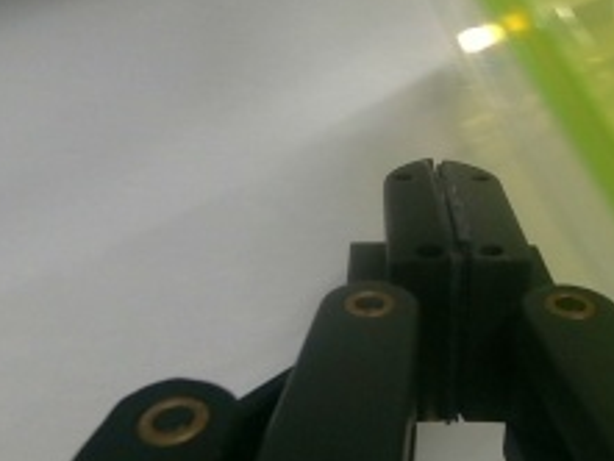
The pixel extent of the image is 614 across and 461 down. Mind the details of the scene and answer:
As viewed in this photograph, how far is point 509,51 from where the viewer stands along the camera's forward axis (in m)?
0.139

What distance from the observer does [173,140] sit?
0.124 m

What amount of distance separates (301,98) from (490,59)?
47 millimetres

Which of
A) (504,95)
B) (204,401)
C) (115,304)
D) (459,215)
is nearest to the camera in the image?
(204,401)

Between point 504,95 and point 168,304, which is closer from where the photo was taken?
point 168,304

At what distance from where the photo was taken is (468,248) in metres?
0.083

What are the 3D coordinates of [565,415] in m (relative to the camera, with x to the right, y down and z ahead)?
(0.027, 0.019, 0.059)

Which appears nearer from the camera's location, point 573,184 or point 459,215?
point 459,215

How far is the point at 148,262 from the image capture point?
0.385ft

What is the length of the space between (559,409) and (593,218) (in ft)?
0.257

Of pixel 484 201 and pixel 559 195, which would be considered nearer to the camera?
pixel 484 201

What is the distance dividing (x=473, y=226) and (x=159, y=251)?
0.198 ft

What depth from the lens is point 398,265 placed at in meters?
0.083

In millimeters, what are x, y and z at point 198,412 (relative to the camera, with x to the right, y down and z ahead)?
(-11, 18, 62)

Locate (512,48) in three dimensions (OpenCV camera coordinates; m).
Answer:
(0.049, -0.044, 0.139)

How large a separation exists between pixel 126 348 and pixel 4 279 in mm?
24

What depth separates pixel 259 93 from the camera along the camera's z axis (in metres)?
0.129

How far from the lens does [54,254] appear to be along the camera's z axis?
0.116 metres

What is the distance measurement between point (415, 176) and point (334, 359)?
0.054 metres

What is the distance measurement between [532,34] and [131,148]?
0.310 ft

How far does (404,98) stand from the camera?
13.2 centimetres

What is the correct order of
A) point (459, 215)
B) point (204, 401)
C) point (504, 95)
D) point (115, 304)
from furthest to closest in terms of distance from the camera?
point (504, 95) > point (115, 304) > point (459, 215) > point (204, 401)

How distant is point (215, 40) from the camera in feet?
0.428
